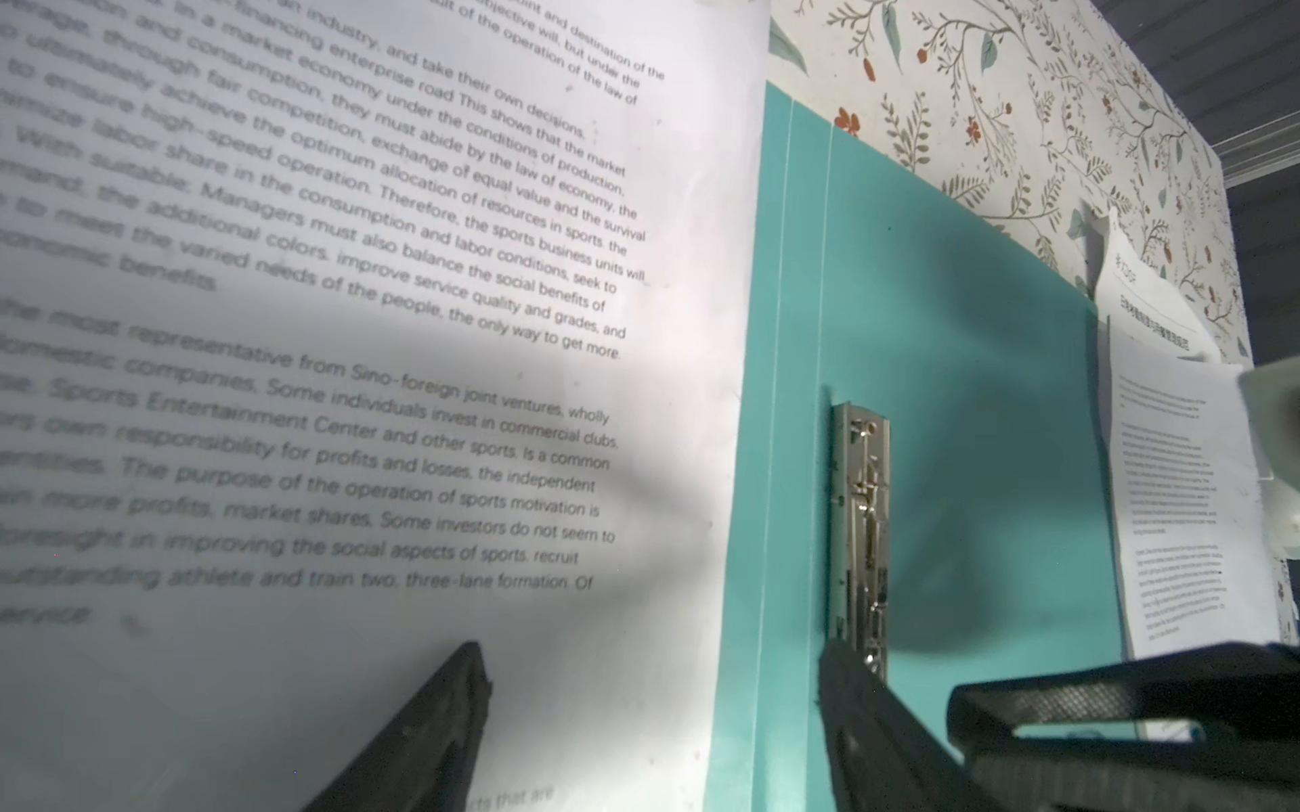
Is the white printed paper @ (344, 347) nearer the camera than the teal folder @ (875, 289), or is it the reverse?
The white printed paper
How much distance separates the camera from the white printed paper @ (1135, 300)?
12.6 inches
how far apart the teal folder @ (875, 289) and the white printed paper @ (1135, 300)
11.4 inches
